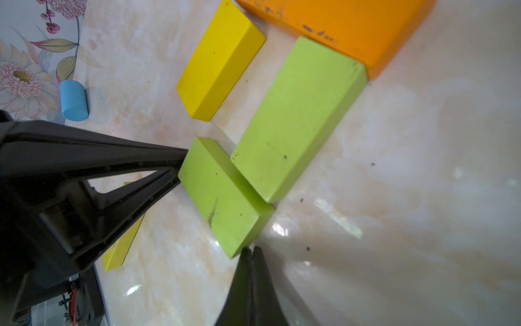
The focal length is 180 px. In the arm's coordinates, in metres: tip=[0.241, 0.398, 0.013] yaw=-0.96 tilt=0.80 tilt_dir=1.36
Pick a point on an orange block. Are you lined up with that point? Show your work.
Orange block: at (366, 28)
Spot straight below the gripper: (260, 259)
Offset right in the picture ≈ 0.054 m
Offset up in the picture ≈ 0.088 m
Picture right, in the arm's axes = (cos(yaw), sin(yaw)) = (cos(-0.96), sin(-0.96)) = (0.574, -0.819)
Picture up, in the arm's axes = (-sin(yaw), cos(yaw)) = (0.819, 0.574)
Move = offset right × picture right + offset up × picture up = 0.054 × (0.574, -0.819) + 0.088 × (0.819, 0.574) = (0.103, 0.006) m
Target = tip + move = (0.241, 0.398) + (0.103, 0.006) = (0.344, 0.404) m
Distance to move = √(0.103² + 0.006²) = 0.103 m
Lined up (within 0.02 m)? 0.103 ≥ 0.02, so no
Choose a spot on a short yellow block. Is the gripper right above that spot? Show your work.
Short yellow block: at (232, 41)
Spot straight below the gripper: (260, 259)
Offset right in the picture ≈ -0.006 m
Offset up in the picture ≈ 0.108 m
Picture right, in the arm's axes = (cos(yaw), sin(yaw)) = (cos(-0.96), sin(-0.96)) = (0.574, -0.819)
Picture up, in the arm's axes = (-sin(yaw), cos(yaw)) = (0.819, 0.574)
Move = offset right × picture right + offset up × picture up = -0.006 × (0.574, -0.819) + 0.108 × (0.819, 0.574) = (0.085, 0.067) m
Target = tip + move = (0.241, 0.398) + (0.085, 0.067) = (0.326, 0.465) m
Distance to move = √(0.085² + 0.067²) = 0.108 m
Lined up (within 0.02 m)? 0.108 ≥ 0.02, so no
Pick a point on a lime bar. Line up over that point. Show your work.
Lime bar: at (321, 80)
Spot straight below the gripper: (260, 259)
Offset right in the picture ≈ 0.038 m
Offset up in the picture ≈ 0.076 m
Picture right, in the arm's axes = (cos(yaw), sin(yaw)) = (cos(-0.96), sin(-0.96)) = (0.574, -0.819)
Picture up, in the arm's axes = (-sin(yaw), cos(yaw)) = (0.819, 0.574)
Move = offset right × picture right + offset up × picture up = 0.038 × (0.574, -0.819) + 0.076 × (0.819, 0.574) = (0.084, 0.013) m
Target = tip + move = (0.241, 0.398) + (0.084, 0.013) = (0.325, 0.411) m
Distance to move = √(0.084² + 0.013²) = 0.085 m
Lined up to begin with (within 0.02 m)? 0.085 ≥ 0.02, so no
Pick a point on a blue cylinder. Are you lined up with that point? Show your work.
Blue cylinder: at (75, 111)
Spot straight below the gripper: (260, 259)
Offset right in the picture ≈ -0.321 m
Offset up in the picture ≈ 0.129 m
Picture right, in the arm's axes = (cos(yaw), sin(yaw)) = (cos(-0.96), sin(-0.96)) = (0.574, -0.819)
Picture up, in the arm's axes = (-sin(yaw), cos(yaw)) = (0.819, 0.574)
Move = offset right × picture right + offset up × picture up = -0.321 × (0.574, -0.819) + 0.129 × (0.819, 0.574) = (-0.079, 0.337) m
Target = tip + move = (0.241, 0.398) + (-0.079, 0.337) = (0.162, 0.735) m
Distance to move = √((-0.079)² + 0.337²) = 0.346 m
Lined up (within 0.02 m)? 0.346 ≥ 0.02, so no
